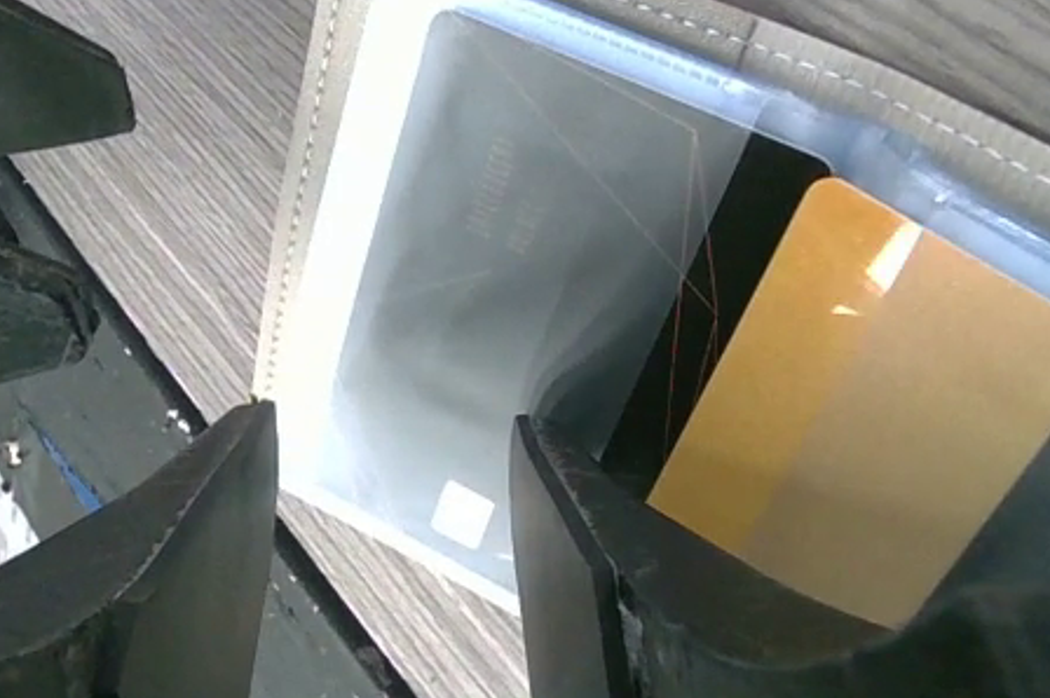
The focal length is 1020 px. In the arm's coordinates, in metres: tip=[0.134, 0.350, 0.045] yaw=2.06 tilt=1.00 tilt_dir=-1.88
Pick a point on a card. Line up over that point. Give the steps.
Card: pixel (933, 446)
Spot straight below the gripper: (435, 418)
Gap right in the picture ~ 0.069 m
Gap up in the picture ~ 0.012 m (measured parallel to the ground, though from here the point appears below the landing spot)
Picture right, in the arm's axes = (cos(yaw), sin(yaw)) = (cos(2.06), sin(2.06)) = (-0.470, 0.883)
Picture up, in the arm's axes = (-sin(yaw), cos(yaw)) = (-0.883, -0.470)
Move = gap right * picture right + gap up * picture up = 0.069 * (-0.470, 0.883) + 0.012 * (-0.883, -0.470) = (-0.043, 0.055) m
Goal = tip + move = (0.134, 0.350) + (-0.043, 0.055) = (0.091, 0.405) m
Distance to move = sqrt((-0.043)**2 + 0.055**2) = 0.070 m
Lined up already (within 0.02 m)? 0.070 >= 0.02, so no
